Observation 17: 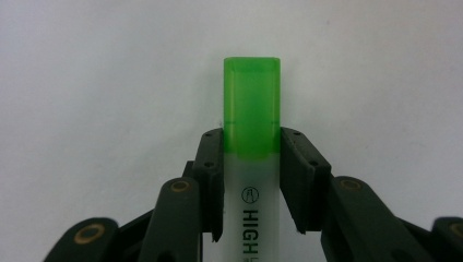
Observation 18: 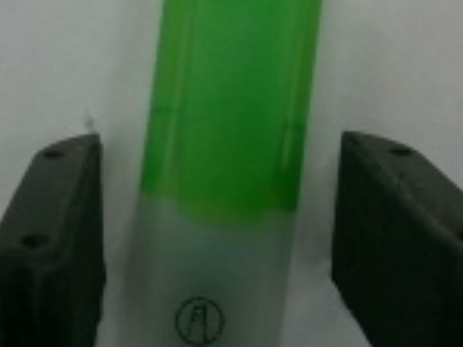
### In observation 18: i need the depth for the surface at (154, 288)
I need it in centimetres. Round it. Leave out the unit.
9

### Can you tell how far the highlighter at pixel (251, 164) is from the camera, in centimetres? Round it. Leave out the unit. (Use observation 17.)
9

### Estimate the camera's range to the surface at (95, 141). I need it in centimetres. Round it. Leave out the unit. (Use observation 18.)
10

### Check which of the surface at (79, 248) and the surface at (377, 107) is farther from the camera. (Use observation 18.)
surface at (377, 107)

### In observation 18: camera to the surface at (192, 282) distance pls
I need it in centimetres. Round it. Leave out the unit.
9

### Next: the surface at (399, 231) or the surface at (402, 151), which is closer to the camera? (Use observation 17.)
surface at (399, 231)

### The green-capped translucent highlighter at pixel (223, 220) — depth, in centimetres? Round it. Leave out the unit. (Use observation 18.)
9

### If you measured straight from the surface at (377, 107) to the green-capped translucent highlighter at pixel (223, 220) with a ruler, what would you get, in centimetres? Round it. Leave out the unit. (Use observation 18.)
4

